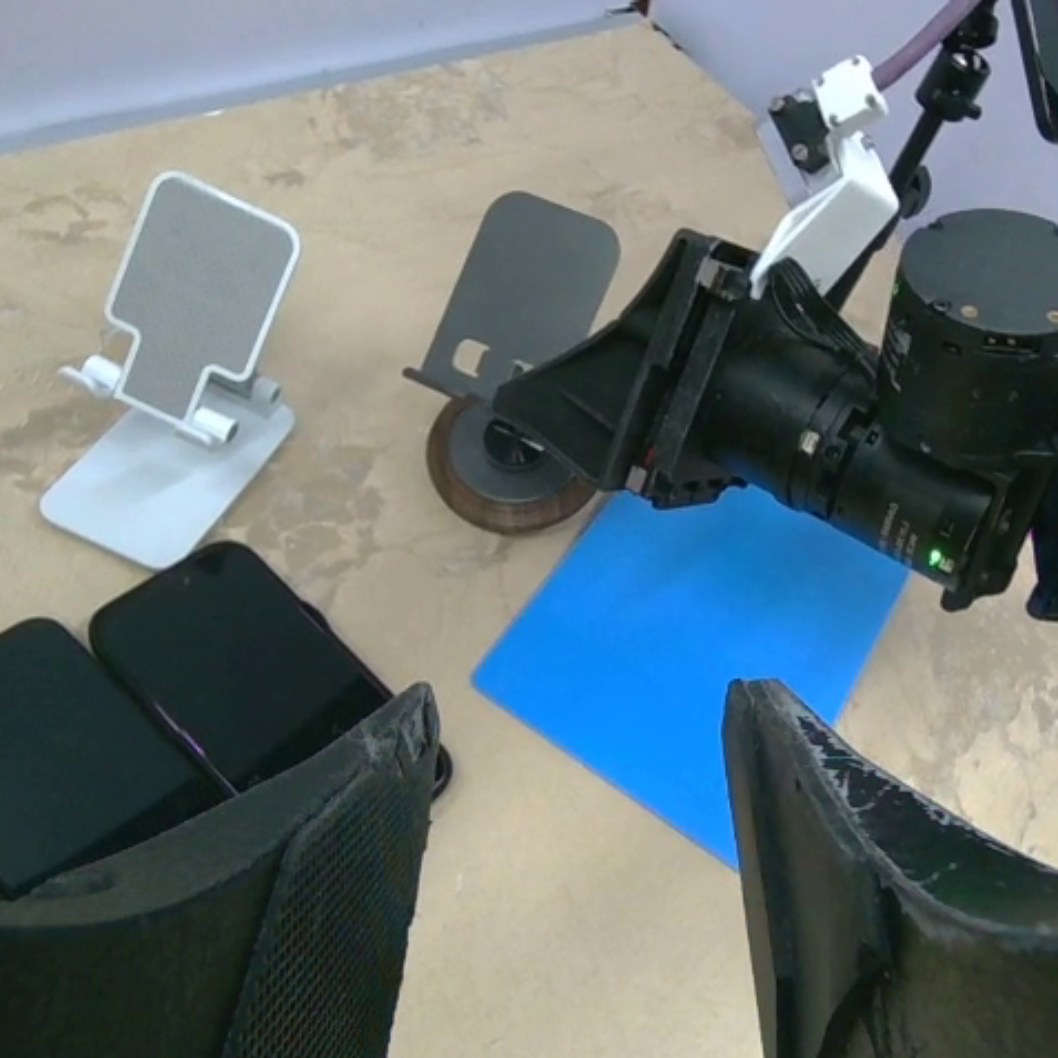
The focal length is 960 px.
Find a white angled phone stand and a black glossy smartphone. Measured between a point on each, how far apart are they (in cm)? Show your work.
White angled phone stand: at (156, 482), depth ≈ 43.0 cm
Black glossy smartphone: at (216, 644), depth ≈ 39.5 cm
Gap across the image ≈ 8.2 cm
Depth gap = 43.0 − 39.5 = 3.5 cm
Distance = √(gap across the image² + depth gap²) = √(8.2² + 3.5²) = 8.9 cm
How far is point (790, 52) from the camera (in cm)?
82.1
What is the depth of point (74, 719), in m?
0.361
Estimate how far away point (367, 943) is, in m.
0.109
